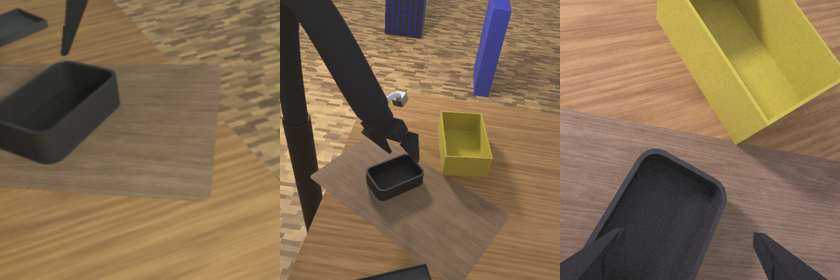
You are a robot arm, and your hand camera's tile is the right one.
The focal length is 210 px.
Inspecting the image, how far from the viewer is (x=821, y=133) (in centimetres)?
32.5

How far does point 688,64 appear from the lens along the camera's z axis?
28.7 centimetres

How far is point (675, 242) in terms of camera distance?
0.754ft

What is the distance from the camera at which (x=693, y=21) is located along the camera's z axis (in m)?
0.233

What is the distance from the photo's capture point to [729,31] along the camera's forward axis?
1.077 feet

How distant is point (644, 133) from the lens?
256 millimetres

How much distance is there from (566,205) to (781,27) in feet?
1.131

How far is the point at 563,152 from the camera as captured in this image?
0.747 ft

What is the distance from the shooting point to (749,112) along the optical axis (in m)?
0.225

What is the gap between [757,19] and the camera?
12.79 inches

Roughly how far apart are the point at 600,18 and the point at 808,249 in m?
0.403

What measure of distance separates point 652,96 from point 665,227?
15.8 cm

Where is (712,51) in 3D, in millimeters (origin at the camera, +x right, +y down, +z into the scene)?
(13, -95, 230)

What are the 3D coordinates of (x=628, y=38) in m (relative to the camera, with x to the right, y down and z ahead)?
(-0.097, -0.136, 0.285)

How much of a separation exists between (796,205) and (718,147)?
12.6 centimetres

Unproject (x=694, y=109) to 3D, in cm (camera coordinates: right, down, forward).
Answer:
(-0.7, -4.1, 28.2)
